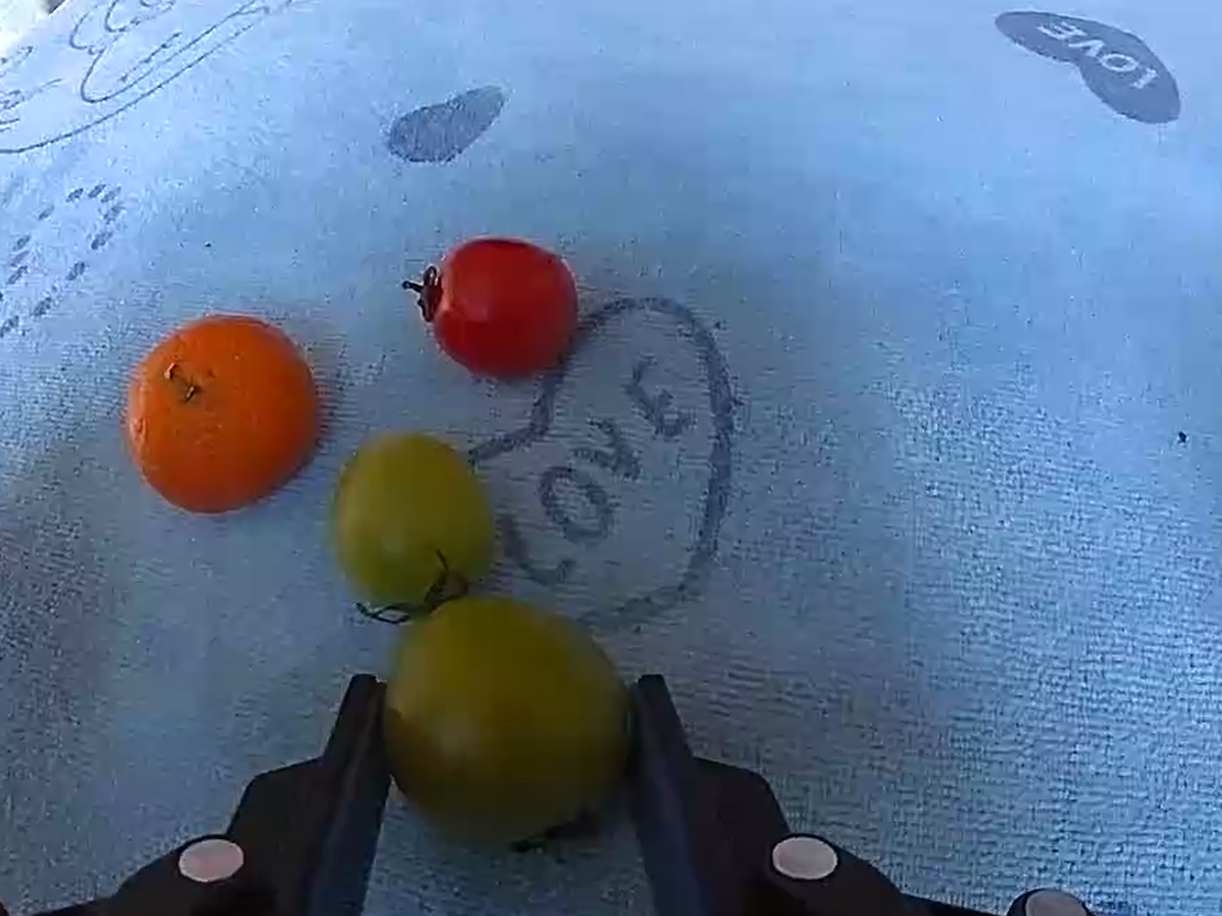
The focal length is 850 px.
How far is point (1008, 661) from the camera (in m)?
0.119
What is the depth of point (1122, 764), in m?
0.104
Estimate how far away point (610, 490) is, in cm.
15.3
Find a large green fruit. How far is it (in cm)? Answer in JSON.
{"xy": [505, 717], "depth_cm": 10.6}
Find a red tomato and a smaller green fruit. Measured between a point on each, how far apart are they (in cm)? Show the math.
Red tomato: at (503, 305), depth ≈ 15.8 cm
Smaller green fruit: at (412, 518), depth ≈ 13.1 cm
Gap across the image ≈ 4.2 cm
Depth gap = 15.8 - 13.1 = 2.7 cm
Straight-line distance = sqrt(gap across the image^2 + depth gap^2) = sqrt(4.2^2 + 2.7^2) = 5.0 cm
